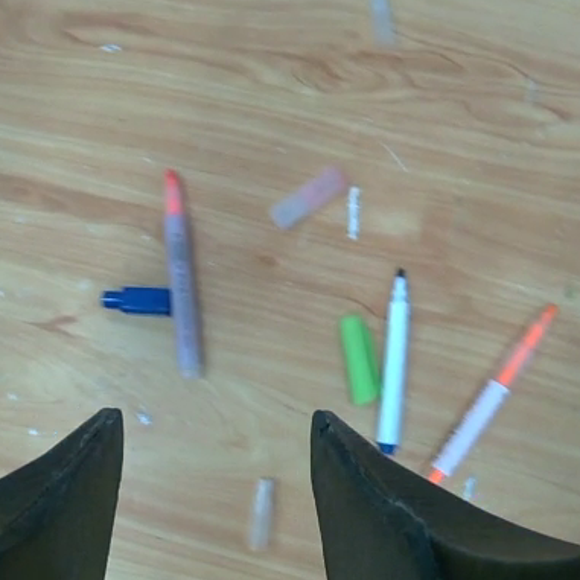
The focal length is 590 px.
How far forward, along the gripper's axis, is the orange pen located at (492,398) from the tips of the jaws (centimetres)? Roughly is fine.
About 7 cm.

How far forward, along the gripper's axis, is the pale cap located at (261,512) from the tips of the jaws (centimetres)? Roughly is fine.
About 4 cm.

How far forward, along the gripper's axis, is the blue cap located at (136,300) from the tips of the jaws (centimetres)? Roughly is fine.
About 12 cm.

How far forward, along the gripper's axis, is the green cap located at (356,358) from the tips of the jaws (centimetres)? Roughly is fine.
About 9 cm.

